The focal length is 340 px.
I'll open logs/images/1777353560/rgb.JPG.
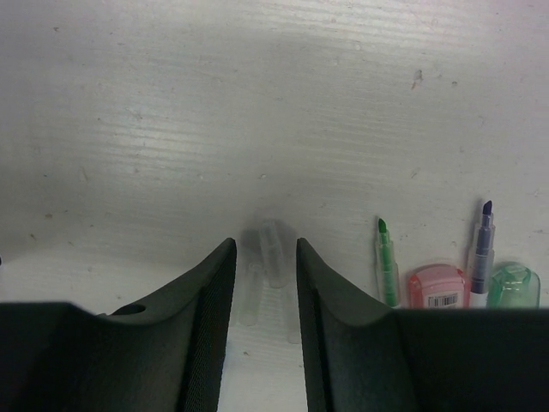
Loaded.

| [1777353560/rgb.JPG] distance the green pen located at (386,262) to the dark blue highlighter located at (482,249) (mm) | 43 |
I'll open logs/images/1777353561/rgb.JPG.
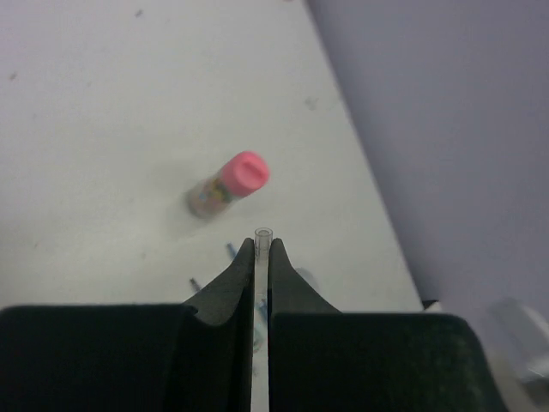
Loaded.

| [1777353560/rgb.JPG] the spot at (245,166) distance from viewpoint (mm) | 144 |
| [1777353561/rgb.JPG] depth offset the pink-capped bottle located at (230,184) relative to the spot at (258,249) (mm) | 204 |
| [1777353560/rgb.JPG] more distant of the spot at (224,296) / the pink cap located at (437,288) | pink cap located at (437,288) |
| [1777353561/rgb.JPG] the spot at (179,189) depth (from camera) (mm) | 423 |
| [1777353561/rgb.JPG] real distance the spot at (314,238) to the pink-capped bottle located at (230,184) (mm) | 230 |
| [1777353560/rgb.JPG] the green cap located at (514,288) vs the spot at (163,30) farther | green cap located at (514,288) |
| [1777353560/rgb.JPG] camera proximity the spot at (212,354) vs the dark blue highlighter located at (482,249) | spot at (212,354) |
